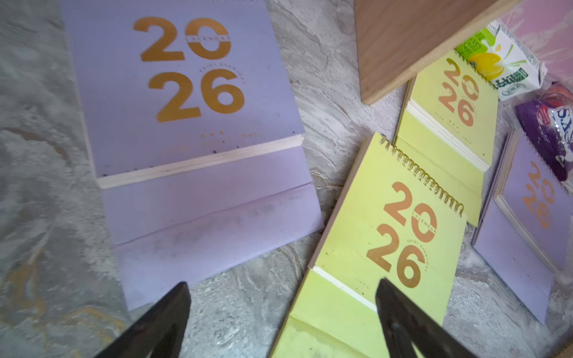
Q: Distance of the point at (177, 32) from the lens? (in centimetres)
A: 16 centimetres
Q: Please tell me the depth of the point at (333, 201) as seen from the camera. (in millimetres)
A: 197 millimetres
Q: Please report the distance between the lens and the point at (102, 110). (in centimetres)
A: 13 centimetres
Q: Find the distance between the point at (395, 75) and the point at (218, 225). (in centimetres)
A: 20 centimetres
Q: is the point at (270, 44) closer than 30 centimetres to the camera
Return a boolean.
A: true
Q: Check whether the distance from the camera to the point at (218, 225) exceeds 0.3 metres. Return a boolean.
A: false
